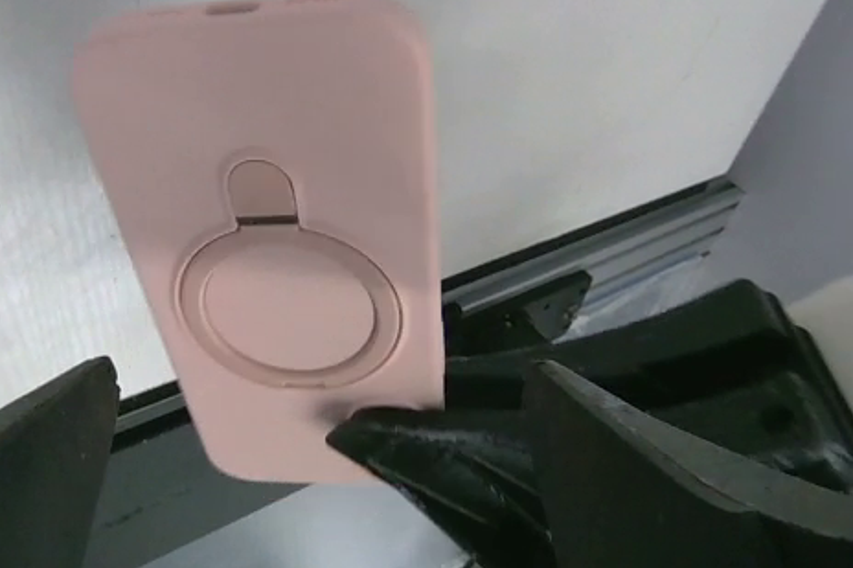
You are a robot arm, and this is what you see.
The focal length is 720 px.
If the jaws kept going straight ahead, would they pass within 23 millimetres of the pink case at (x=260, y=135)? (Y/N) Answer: N.
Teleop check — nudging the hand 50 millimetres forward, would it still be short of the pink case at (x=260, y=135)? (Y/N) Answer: N.
